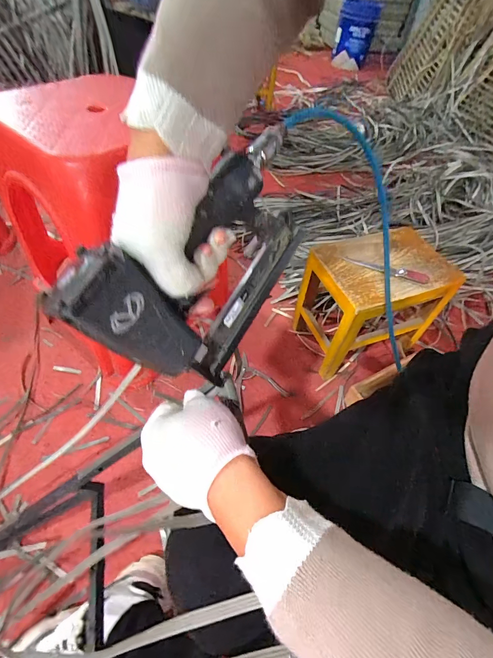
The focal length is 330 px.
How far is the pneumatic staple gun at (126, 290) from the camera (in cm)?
29.9
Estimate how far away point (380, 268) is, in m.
0.699
